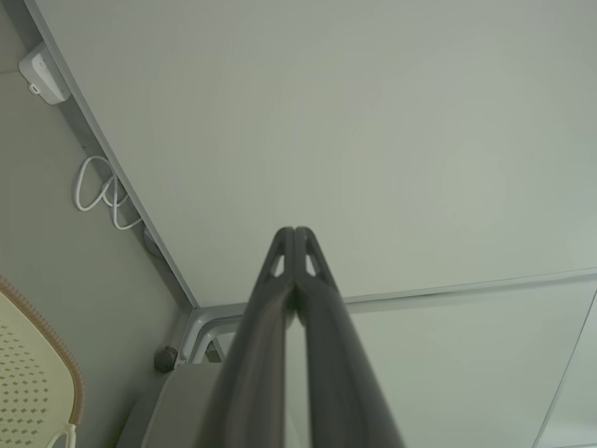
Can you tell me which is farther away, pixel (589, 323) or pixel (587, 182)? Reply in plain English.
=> Comparing pixel (589, 323) with pixel (587, 182), the object at greater depth is pixel (589, 323).
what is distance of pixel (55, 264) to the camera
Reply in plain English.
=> In this image, the depth of pixel (55, 264) is roughly 58.4cm.
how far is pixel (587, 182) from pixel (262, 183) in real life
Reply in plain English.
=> Pixel (587, 182) lies at a distance from pixel (262, 183) of about 74.2cm.
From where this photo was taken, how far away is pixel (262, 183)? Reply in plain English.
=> The depth of pixel (262, 183) is 69.7cm.
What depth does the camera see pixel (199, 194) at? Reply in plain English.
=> The z-distance from the camera to pixel (199, 194) is 72.1cm.
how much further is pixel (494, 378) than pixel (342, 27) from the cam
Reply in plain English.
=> The depth of pixel (494, 378) exceeds that of pixel (342, 27) by 58.0cm.
